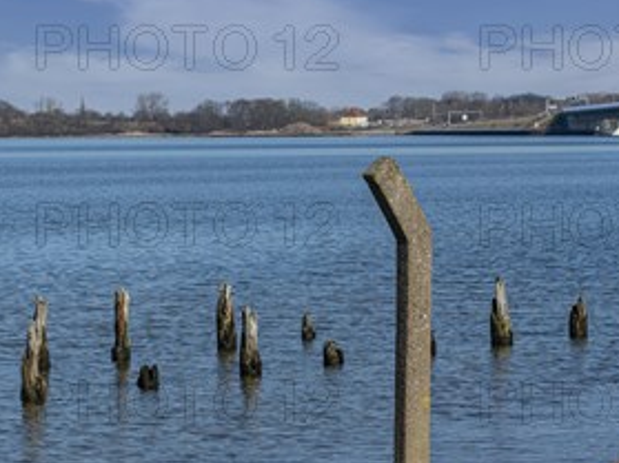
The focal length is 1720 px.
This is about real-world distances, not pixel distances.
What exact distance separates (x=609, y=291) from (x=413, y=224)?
113ft

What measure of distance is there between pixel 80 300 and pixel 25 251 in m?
19.7

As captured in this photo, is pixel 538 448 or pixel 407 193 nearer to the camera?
pixel 407 193

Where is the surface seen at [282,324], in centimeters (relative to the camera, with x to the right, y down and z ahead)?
(-58, 202, 3727)

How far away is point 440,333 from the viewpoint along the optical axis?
34909mm

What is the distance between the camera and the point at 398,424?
12.2 m

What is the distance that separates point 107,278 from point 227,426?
27.9 m

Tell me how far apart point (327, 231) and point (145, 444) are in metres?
50.2

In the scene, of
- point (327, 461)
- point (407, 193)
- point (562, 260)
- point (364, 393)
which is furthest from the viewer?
point (562, 260)

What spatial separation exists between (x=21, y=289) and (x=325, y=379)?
21.1 meters

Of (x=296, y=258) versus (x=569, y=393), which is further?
(x=296, y=258)

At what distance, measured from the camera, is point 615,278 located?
50125mm

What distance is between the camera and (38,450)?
2199 cm

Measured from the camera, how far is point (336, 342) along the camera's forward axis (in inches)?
1315

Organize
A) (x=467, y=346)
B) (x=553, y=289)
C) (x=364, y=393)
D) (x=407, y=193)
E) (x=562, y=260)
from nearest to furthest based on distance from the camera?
(x=407, y=193) → (x=364, y=393) → (x=467, y=346) → (x=553, y=289) → (x=562, y=260)

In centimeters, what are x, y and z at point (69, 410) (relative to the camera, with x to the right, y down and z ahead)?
(-353, 265, 2529)

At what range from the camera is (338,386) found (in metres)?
27.1

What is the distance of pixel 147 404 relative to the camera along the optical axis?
2588cm

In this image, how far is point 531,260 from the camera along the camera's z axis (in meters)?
56.5

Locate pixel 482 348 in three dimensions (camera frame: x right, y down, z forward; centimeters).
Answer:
(323, 220, 3230)

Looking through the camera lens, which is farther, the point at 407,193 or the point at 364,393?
the point at 364,393

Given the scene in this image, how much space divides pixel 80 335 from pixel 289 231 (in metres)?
37.6

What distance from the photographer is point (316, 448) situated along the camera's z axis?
21549 millimetres
